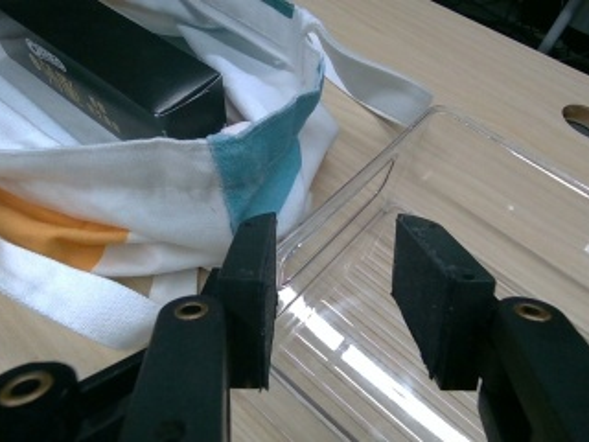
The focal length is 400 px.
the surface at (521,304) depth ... 2.7 inches
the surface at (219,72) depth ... 8.9 inches
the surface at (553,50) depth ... 61.7 inches
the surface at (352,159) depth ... 11.1 inches
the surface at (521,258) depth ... 9.7 inches
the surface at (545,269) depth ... 9.6 inches
